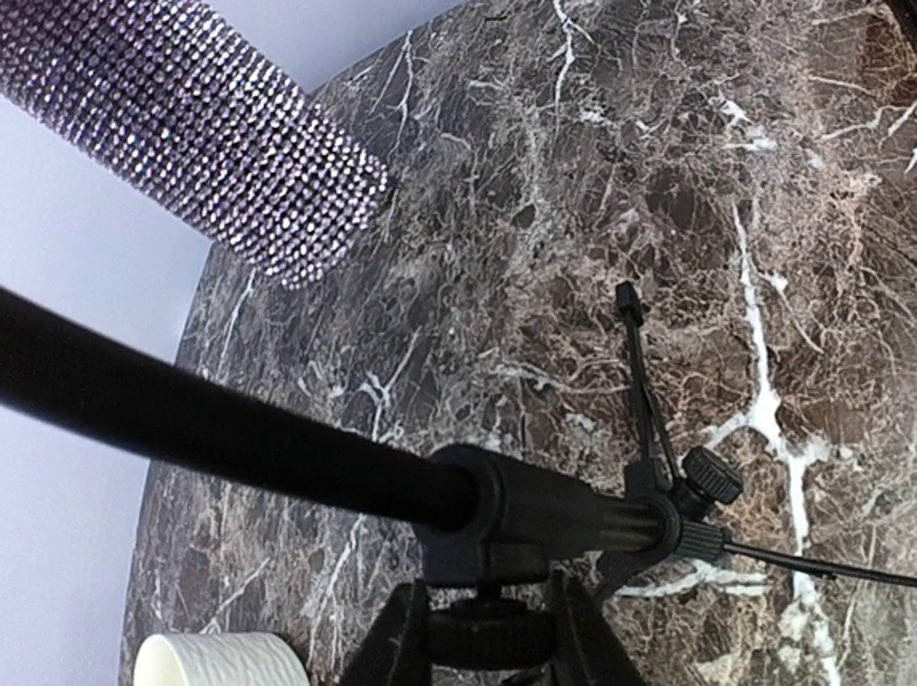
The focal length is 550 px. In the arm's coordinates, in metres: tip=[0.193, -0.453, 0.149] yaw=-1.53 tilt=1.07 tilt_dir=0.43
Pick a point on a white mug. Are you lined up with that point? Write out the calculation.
White mug: pixel (231, 662)
Going straight down, the gripper lands at: (684, 586)
Gap right in the image: about -0.238 m
Gap up in the image: about -0.046 m
Image right, in the arm's axes = (cos(yaw), sin(yaw)) = (cos(-1.53), sin(-1.53)) = (0.041, -0.999)
Image up, in the arm's axes = (-sin(yaw), cos(yaw)) = (0.999, 0.041)
Move = gap right * image right + gap up * image up = -0.238 * (0.041, -0.999) + (-0.046) * (0.999, 0.041) = (-0.056, 0.236) m
Goal = tip + move = (0.193, -0.453) + (-0.056, 0.236) = (0.137, -0.217) m
Distance to move = sqrt((-0.056)^2 + 0.236^2) = 0.243 m
Lined up (within 0.02 m)? 0.243 >= 0.02, so no
